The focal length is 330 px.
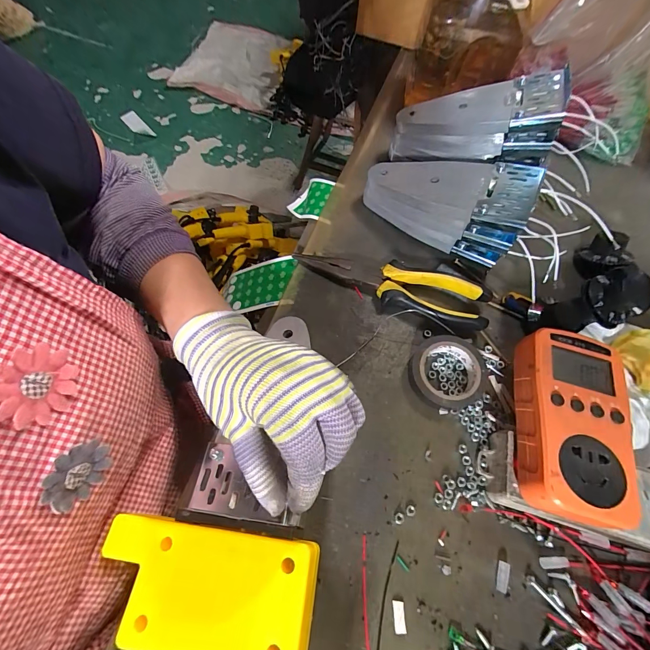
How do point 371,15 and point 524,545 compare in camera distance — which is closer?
point 524,545

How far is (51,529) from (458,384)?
296 millimetres

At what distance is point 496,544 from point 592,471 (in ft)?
0.30

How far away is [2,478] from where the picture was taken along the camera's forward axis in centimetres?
15.3

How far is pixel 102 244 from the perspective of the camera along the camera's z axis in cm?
27.0

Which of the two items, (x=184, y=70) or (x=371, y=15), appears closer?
(x=371, y=15)

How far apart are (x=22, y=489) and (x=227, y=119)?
5.612 feet

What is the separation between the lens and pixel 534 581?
23.6cm

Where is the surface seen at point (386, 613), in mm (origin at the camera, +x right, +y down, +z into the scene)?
(42, 198, 224)

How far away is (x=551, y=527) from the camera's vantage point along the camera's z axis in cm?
24.8

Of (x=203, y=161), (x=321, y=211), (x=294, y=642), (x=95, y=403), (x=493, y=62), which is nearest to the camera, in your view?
(x=294, y=642)

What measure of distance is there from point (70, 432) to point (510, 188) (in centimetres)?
37.7

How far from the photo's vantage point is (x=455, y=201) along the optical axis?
29.8 centimetres

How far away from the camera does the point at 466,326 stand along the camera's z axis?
0.31 m

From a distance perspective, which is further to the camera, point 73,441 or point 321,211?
point 321,211

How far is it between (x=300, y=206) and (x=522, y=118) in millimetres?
236

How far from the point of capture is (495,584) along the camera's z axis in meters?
0.23

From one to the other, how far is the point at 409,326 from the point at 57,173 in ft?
0.97

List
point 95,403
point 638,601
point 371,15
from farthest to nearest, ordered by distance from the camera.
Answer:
point 371,15 → point 638,601 → point 95,403

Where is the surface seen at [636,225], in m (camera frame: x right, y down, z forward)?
(0.369, -0.118, 0.388)

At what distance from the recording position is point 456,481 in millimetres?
260

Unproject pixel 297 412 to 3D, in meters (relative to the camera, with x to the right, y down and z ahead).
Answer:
(-0.015, 0.049, 0.184)

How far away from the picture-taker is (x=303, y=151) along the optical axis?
5.020 ft
